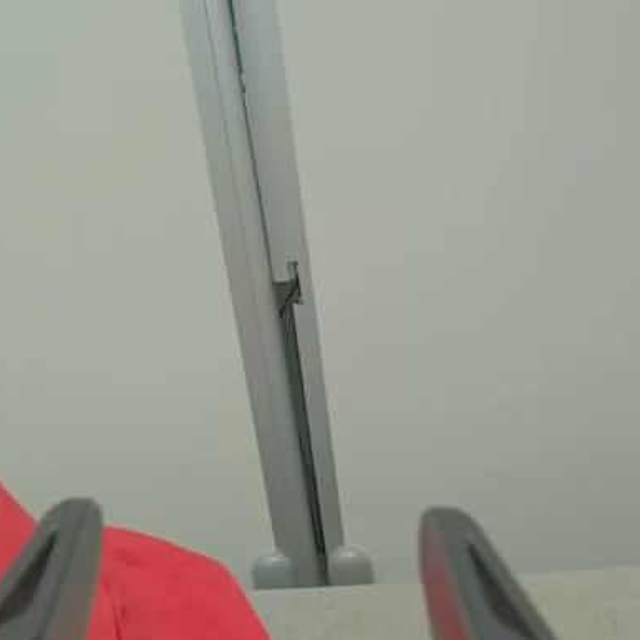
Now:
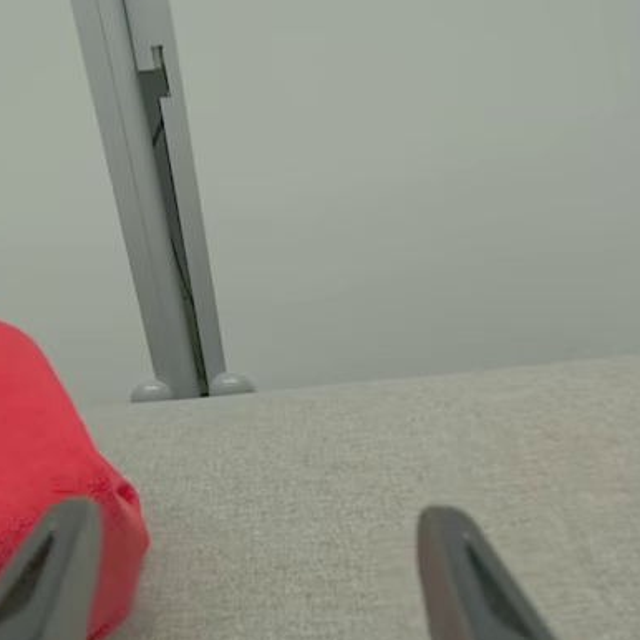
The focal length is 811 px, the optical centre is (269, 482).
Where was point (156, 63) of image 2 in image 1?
[291, 276]
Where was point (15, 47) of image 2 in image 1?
[169, 263]
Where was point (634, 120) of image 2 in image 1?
out of view
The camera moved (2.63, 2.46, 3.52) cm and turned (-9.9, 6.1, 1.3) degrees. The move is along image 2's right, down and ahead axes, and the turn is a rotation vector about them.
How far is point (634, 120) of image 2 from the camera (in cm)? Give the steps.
Match in image 1: out of view, so can't triangulate
Depth by eye ≈ 56.2 cm
